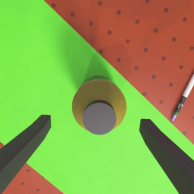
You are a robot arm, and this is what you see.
Looking at this photo, what's the depth of the bottle at column 99, row 108? Use centimetres. A rough figure will do.
=> Relative to the camera, the bottle at column 99, row 108 sits at a depth of 15 cm.
Looking at this photo, what's the depth of the pen at column 186, row 94? Use centimetres. A rough figure will do.
=> Relative to the camera, the pen at column 186, row 94 sits at a depth of 27 cm.
Looking at this photo, what's the depth of the surface at column 147, row 150? Use centimetres. A rough figure will do.
=> Relative to the camera, the surface at column 147, row 150 sits at a depth of 29 cm.
Looking at this photo, what's the depth of the surface at column 189, row 17? Use centimetres. A rough figure will do.
=> Relative to the camera, the surface at column 189, row 17 sits at a depth of 25 cm.
Looking at this photo, what's the depth of the surface at column 26, row 13? Use centimetres. A rough figure will do.
=> Relative to the camera, the surface at column 26, row 13 sits at a depth of 25 cm.
Looking at this photo, what's the depth of the surface at column 72, row 128? Use centimetres. A rough figure will do.
=> Relative to the camera, the surface at column 72, row 128 sits at a depth of 28 cm.
What is the depth value of the surface at column 7, row 135? Use centimetres. A rough figure will do.
=> The z-distance from the camera to the surface at column 7, row 135 is 29 cm.
Less than 40 cm between the lens and the surface at column 187, row 95?
=> Yep.
